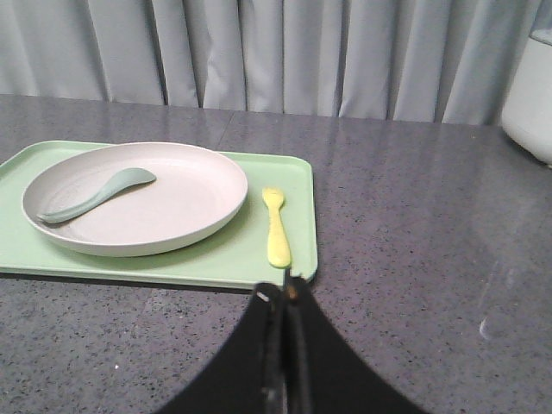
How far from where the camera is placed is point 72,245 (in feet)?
1.207

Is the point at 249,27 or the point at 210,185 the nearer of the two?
the point at 210,185

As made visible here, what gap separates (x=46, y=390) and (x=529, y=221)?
19.57 inches

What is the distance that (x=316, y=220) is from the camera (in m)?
0.470

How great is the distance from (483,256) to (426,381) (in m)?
0.180

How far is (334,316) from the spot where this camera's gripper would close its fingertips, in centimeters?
24.0

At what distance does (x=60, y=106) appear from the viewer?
76.5 centimetres

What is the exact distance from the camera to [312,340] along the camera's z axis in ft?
0.269

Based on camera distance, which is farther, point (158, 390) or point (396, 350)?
point (396, 350)

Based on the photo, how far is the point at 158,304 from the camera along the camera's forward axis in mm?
346

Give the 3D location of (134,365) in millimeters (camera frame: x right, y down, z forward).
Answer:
(-95, 116, 294)

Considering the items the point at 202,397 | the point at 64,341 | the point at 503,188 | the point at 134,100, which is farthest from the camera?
the point at 134,100

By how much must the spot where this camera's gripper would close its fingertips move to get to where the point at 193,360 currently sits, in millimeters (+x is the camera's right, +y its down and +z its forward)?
(-59, 83, 183)

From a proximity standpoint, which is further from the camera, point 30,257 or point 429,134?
point 429,134

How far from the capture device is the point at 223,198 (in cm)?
49.6

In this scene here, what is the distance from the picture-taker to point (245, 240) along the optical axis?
0.427 metres

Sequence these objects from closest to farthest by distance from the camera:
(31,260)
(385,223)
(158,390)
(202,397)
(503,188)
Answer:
(202,397), (158,390), (31,260), (385,223), (503,188)

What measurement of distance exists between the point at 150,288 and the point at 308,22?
0.546 m

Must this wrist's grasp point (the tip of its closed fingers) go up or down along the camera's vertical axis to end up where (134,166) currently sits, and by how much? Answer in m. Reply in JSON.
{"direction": "up", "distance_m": 0.071}

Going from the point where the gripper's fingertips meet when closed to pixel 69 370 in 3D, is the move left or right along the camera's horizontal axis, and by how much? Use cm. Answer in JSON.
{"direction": "left", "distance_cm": 14.0}

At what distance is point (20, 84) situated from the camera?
808 millimetres

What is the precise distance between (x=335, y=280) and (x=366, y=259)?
48mm

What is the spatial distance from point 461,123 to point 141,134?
0.566m

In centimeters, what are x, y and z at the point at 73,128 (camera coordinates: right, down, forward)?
(-31.4, -10.7, 67.4)

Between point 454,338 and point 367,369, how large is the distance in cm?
29.5

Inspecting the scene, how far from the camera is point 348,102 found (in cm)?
78.6

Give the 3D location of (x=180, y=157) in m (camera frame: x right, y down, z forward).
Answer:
(-0.120, -0.051, 0.551)
